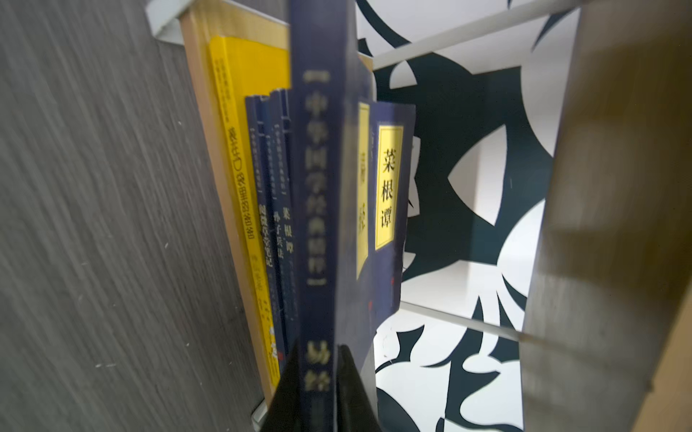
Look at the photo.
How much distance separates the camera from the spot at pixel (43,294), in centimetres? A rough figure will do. 11 cm.
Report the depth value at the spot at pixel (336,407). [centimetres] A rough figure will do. 6 cm or so.
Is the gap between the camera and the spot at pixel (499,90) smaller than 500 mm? Yes
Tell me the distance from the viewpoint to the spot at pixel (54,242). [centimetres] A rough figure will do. Looks like 11 cm.
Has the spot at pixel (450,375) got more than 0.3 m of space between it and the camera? Yes
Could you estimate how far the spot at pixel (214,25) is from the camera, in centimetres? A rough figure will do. I'd estimate 12 cm.
